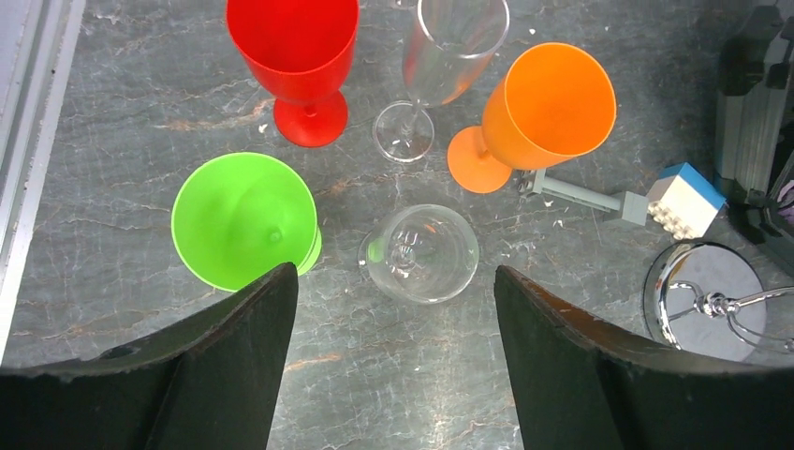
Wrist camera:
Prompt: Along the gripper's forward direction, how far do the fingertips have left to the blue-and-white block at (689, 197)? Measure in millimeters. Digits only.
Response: 224

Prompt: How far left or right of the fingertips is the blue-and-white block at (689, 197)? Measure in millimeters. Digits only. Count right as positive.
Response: 320

